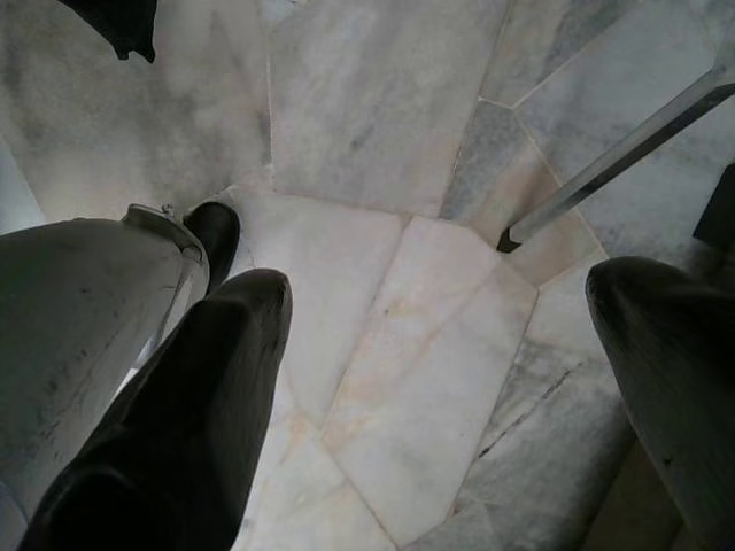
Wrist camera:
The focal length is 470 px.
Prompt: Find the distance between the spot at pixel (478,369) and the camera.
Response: Somewhere near 71.6 cm.

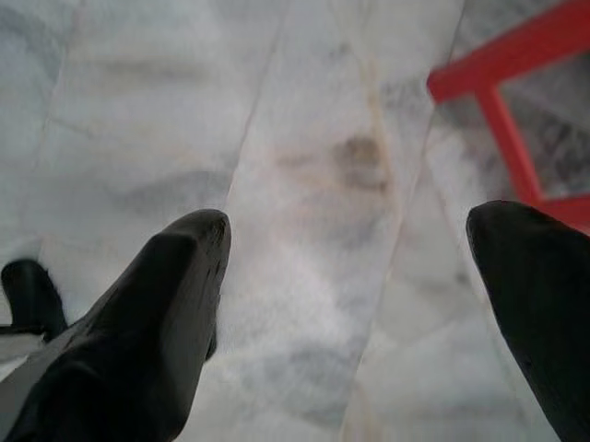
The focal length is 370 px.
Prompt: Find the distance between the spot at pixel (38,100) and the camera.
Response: Somewhere near 61.7 cm.

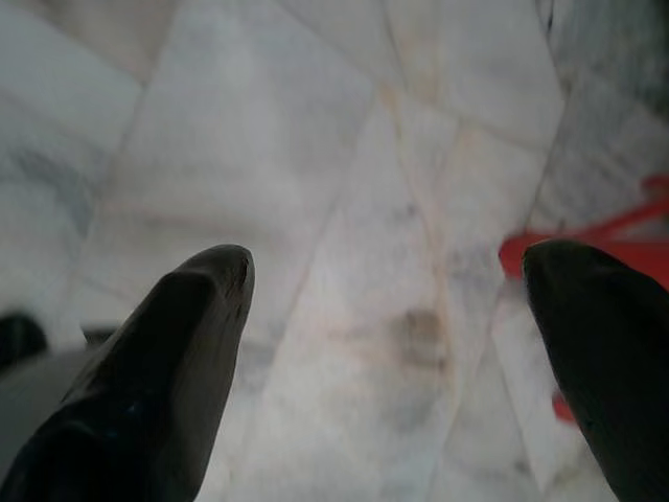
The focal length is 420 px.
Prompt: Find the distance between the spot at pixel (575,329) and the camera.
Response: Somewhere near 7.9 cm.

